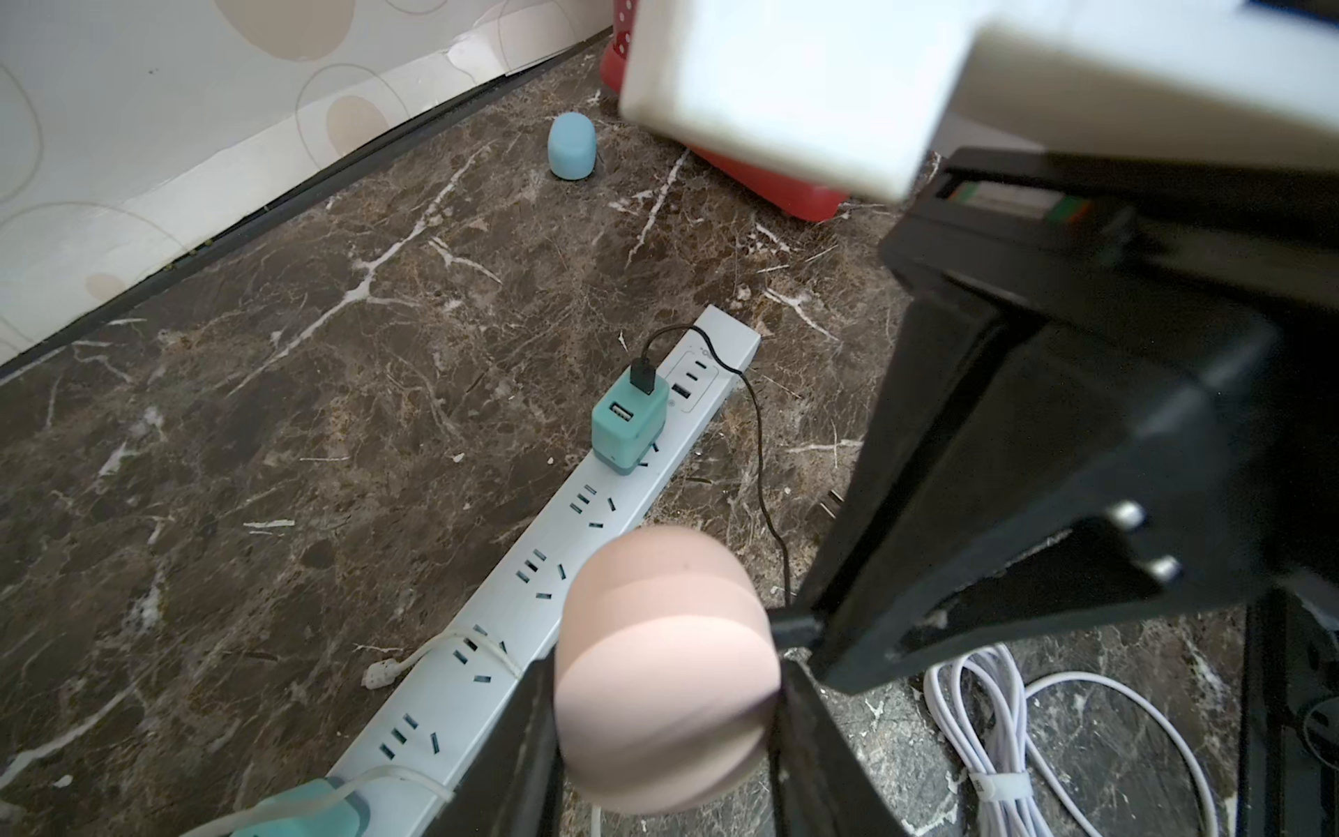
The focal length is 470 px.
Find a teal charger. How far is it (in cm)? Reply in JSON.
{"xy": [628, 421], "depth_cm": 23.4}
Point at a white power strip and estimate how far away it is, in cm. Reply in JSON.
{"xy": [506, 602], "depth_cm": 23.3}
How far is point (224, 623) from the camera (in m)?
0.24
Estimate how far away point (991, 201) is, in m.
0.10
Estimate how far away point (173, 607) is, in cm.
24.3
